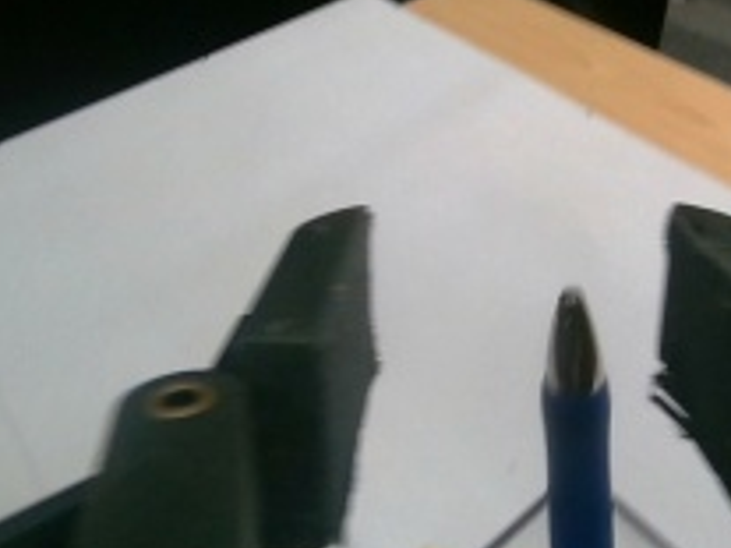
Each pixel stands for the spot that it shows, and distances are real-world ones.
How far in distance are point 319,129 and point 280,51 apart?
89 millimetres

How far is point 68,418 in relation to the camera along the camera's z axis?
29.8 centimetres

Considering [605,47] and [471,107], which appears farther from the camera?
[605,47]

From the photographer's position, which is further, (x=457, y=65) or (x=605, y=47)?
(x=605, y=47)

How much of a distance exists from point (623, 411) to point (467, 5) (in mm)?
351

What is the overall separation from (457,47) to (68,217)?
232 mm

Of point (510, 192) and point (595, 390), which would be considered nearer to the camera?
point (595, 390)

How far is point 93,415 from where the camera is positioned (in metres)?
0.298

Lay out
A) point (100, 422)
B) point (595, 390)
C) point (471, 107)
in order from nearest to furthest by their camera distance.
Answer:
point (595, 390), point (100, 422), point (471, 107)

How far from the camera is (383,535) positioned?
9.84 inches

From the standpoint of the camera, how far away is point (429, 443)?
270 millimetres

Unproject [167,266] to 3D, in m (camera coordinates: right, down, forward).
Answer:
(-0.085, -0.004, 0.348)

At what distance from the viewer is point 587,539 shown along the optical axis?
13.5 centimetres

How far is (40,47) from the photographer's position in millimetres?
785

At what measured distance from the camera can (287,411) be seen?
0.078 meters

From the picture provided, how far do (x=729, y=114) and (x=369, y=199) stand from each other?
213 mm

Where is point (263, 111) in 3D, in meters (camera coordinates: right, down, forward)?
(-0.055, -0.090, 0.425)

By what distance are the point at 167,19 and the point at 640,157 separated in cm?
66.0

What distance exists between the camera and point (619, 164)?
35.8 centimetres

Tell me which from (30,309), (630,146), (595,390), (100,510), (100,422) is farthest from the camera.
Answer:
(630,146)

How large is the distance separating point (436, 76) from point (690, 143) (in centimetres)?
14.5

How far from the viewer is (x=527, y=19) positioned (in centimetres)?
50.4

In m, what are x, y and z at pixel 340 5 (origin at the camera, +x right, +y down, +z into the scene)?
(-0.015, -0.177, 0.500)
